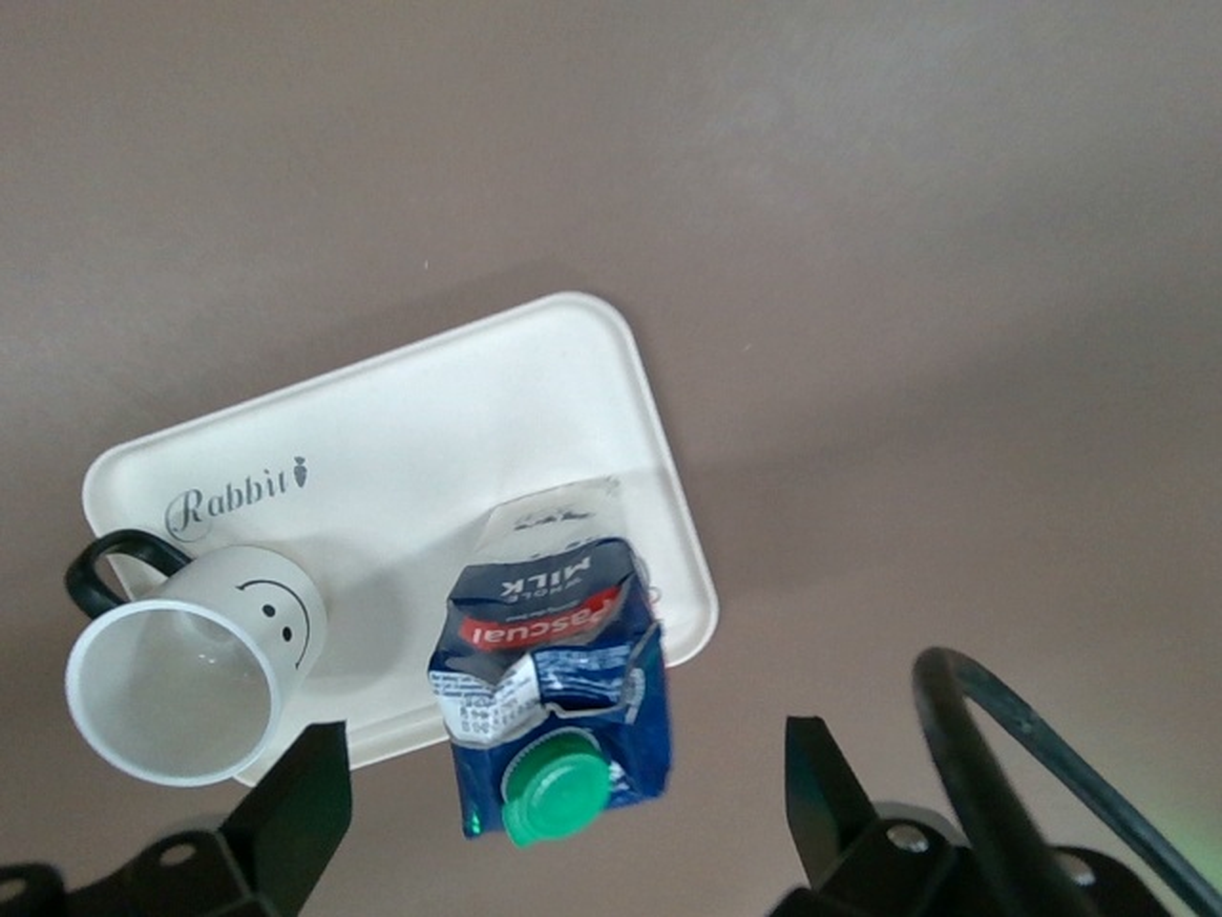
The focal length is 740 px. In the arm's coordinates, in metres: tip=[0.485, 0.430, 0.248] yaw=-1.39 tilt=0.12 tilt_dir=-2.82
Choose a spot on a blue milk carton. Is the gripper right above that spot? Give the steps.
Blue milk carton: at (545, 667)
Going straight down, the gripper lands at: (583, 467)
Gap right in the image ≈ -0.009 m
Gap up in the image ≈ -0.016 m
Image right, in the arm's axes = (cos(yaw), sin(yaw)) = (cos(-1.39), sin(-1.39)) = (0.180, -0.984)
Image up, in the arm's axes = (-sin(yaw), cos(yaw)) = (0.984, 0.180)
Move = gap right · image right + gap up · image up = -0.009 · (0.180, -0.984) + (-0.016) · (0.984, 0.180) = (-0.017, 0.006) m
New position = tip + move = (0.485, 0.430) + (-0.017, 0.006) = (0.468, 0.436) m
Length of the move = √((-0.017)² + 0.006²) = 0.018 m
Lined up (within 0.02 m)? 0.018 < 0.02, so yes
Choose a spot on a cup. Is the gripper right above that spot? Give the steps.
Cup: at (184, 673)
Going straight down, the gripper lands at: (583, 467)
Gap right in the image ≈ -0.214 m
Gap up in the image ≈ -0.100 m
Image right, in the arm's axes = (cos(yaw), sin(yaw)) = (cos(-1.39), sin(-1.39)) = (0.180, -0.984)
Image up, in the arm's axes = (-sin(yaw), cos(yaw)) = (0.984, 0.180)
Move = gap right · image right + gap up · image up = -0.214 · (0.180, -0.984) + (-0.100) · (0.984, 0.180) = (-0.137, 0.193) m
New position = tip + move = (0.485, 0.430) + (-0.137, 0.193) = (0.348, 0.623) m
Length of the move = √((-0.137)² + 0.193²) = 0.237 m
Lined up (within 0.02 m)? 0.237 ≥ 0.02, so no
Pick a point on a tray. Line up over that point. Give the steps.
Tray: at (367, 469)
Going straight down, the gripper lands at: (583, 467)
Gap right in the image ≈ -0.116 m
Gap up in the image ≈ 0.003 m
Image right, in the arm's axes = (cos(yaw), sin(yaw)) = (cos(-1.39), sin(-1.39)) = (0.180, -0.984)
Image up, in the arm's axes = (-sin(yaw), cos(yaw)) = (0.984, 0.180)
Move = gap right · image right + gap up · image up = -0.116 · (0.180, -0.984) + 0.003 · (0.984, 0.180) = (-0.018, 0.115) m
New position = tip + move = (0.485, 0.430) + (-0.018, 0.115) = (0.467, 0.545) m
Length of the move = √((-0.018)² + 0.115²) = 0.116 m
Lined up already (within 0.02 m)? 0.116 ≥ 0.02, so no
